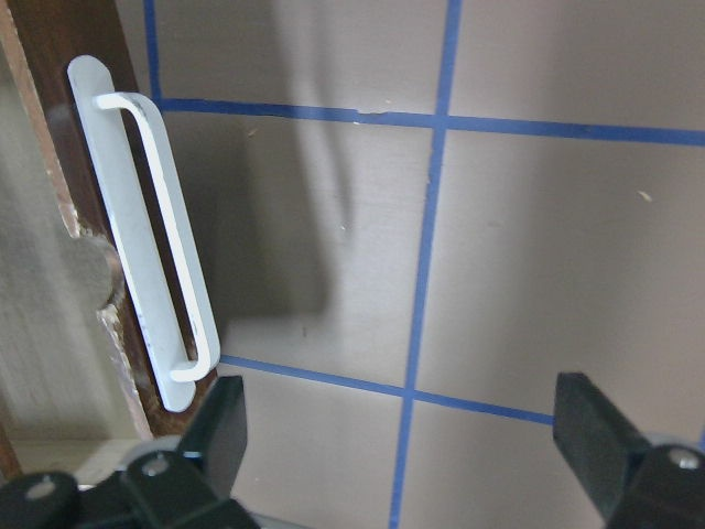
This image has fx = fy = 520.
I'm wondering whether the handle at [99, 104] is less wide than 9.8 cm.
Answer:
yes
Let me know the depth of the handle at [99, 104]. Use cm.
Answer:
roughly 26.5 cm
